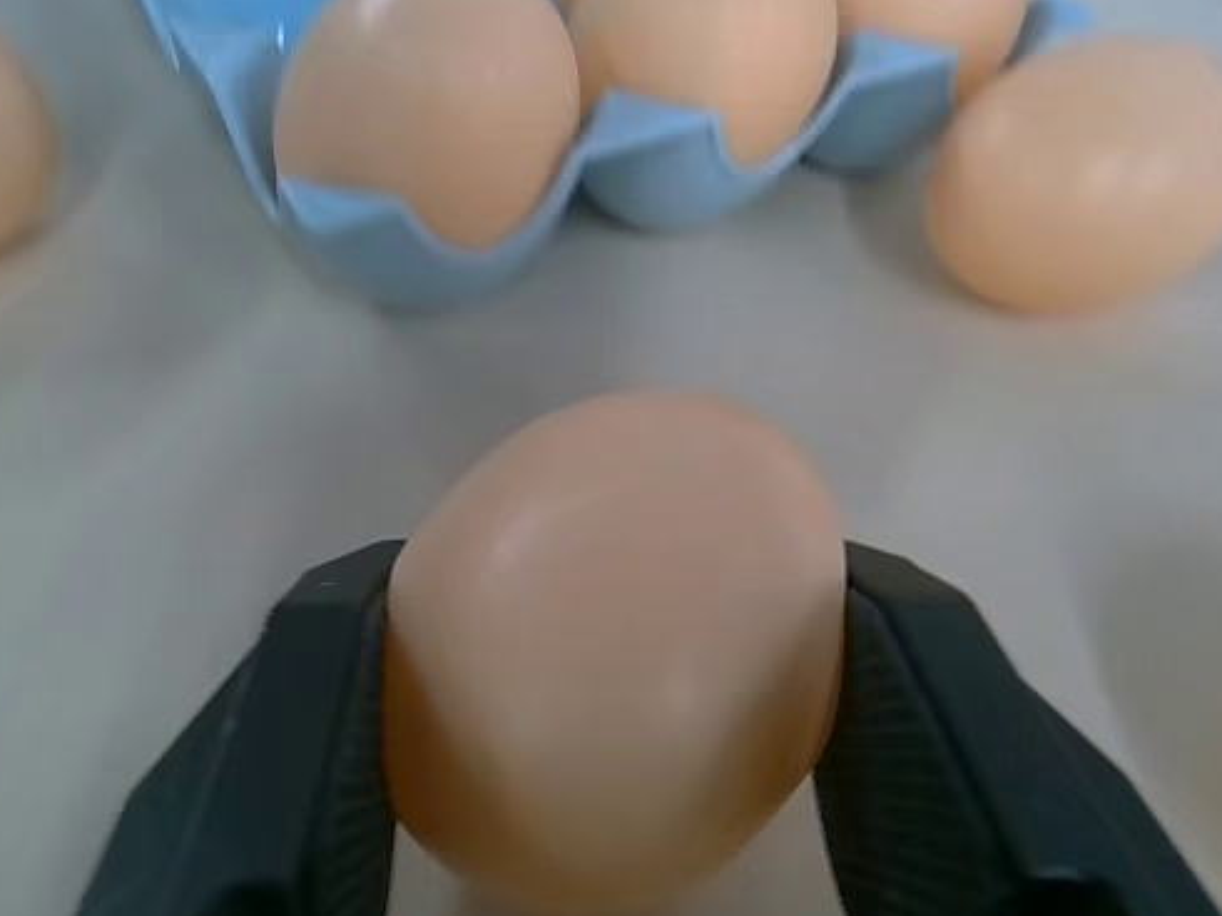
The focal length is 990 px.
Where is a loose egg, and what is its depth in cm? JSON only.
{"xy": [613, 643], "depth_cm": 7.5}
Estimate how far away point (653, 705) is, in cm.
7.4
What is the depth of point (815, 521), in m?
0.08
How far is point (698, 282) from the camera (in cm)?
15.7
